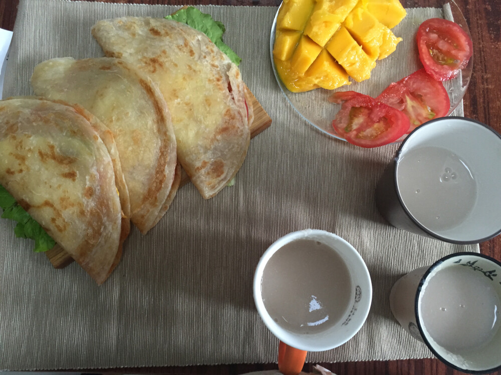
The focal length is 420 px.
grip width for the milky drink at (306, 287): 7.0 centimetres.
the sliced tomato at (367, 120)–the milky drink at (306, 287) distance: 16.3 centimetres.
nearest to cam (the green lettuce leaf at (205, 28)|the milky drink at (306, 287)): The milky drink.
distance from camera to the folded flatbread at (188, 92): 35.5 centimetres.
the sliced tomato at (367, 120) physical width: 4.4 centimetres.
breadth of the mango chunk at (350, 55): 2.4 centimetres.
